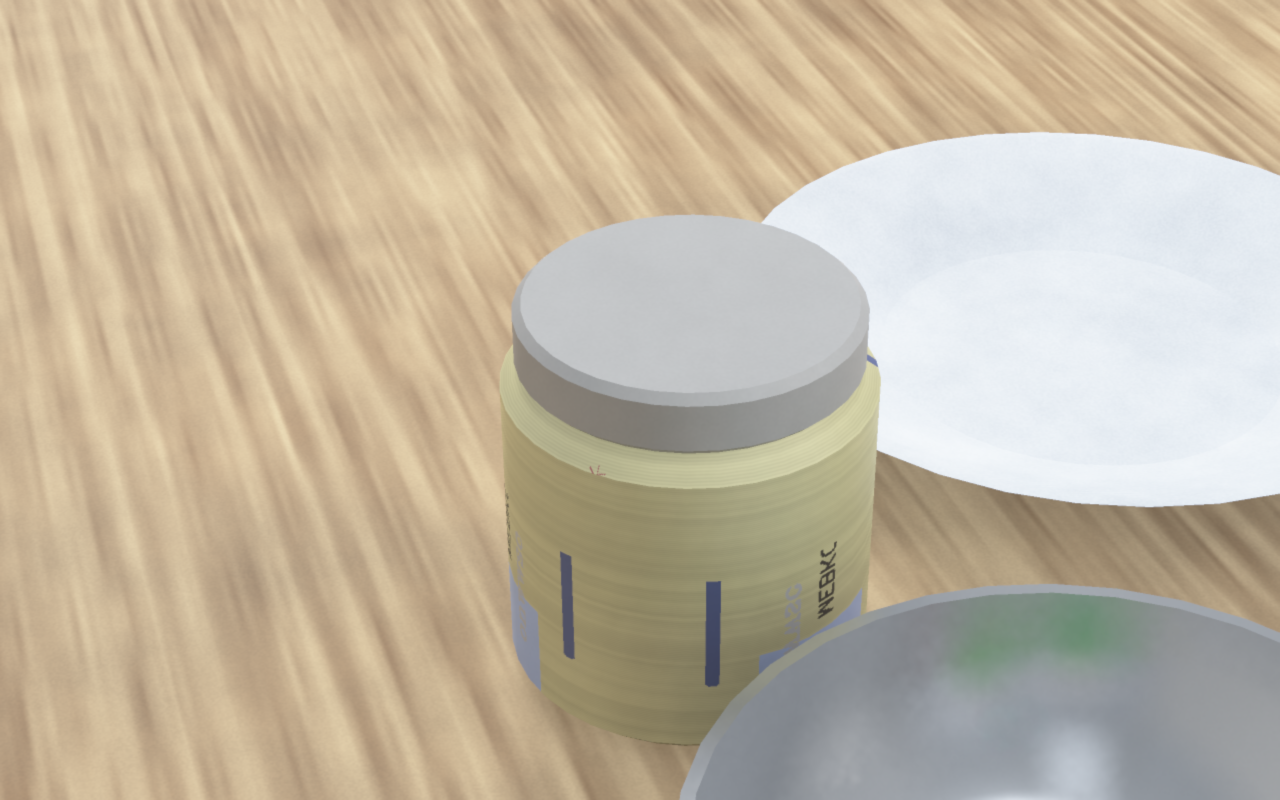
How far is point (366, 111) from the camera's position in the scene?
2.500ft

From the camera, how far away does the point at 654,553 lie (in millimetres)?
460

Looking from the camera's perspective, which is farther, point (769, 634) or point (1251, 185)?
point (1251, 185)

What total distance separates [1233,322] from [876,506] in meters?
0.138

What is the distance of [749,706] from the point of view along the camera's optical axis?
442mm

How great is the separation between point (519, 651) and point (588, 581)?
1.85 inches

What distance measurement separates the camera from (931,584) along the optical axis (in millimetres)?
544

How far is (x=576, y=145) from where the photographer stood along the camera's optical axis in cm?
74.0

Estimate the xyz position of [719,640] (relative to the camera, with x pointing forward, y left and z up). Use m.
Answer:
(0.472, -0.017, -0.052)

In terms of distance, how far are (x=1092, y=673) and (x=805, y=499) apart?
7.4cm

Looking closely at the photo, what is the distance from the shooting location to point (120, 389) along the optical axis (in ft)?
2.032

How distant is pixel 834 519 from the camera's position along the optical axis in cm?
47.0

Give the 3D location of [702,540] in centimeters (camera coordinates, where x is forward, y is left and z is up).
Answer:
(45.7, -1.3, -2.9)

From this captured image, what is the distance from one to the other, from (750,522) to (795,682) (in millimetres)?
34

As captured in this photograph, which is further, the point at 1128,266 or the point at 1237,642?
the point at 1128,266

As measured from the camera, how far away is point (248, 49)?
2.639 feet

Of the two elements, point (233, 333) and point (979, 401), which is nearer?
point (979, 401)
